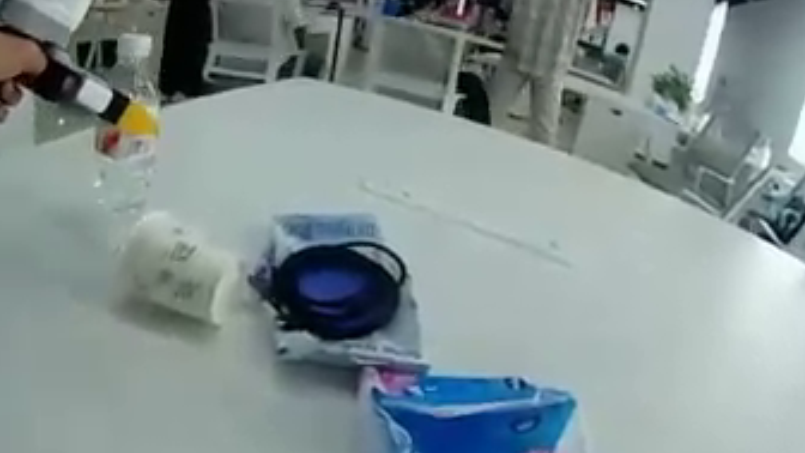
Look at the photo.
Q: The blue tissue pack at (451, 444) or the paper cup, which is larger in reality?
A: The blue tissue pack.
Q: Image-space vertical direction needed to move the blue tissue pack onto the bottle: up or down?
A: Up.
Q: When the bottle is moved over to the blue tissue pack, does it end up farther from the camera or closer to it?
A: Closer.
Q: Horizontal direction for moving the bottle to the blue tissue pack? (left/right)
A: Right.
